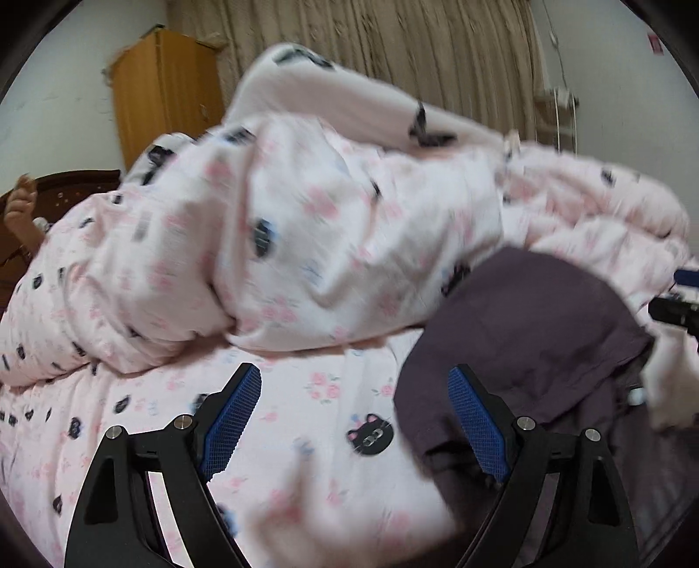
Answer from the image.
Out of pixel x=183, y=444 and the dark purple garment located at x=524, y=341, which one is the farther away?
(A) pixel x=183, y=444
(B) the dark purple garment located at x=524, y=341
B
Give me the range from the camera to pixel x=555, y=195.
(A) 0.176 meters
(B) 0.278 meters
B
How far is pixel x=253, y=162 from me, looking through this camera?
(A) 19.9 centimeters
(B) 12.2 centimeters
A
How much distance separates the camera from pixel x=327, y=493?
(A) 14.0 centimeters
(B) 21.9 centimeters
A
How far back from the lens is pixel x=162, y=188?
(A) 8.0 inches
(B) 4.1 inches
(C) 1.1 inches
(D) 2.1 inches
A
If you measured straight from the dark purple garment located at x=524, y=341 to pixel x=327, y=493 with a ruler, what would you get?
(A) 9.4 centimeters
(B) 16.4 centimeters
B
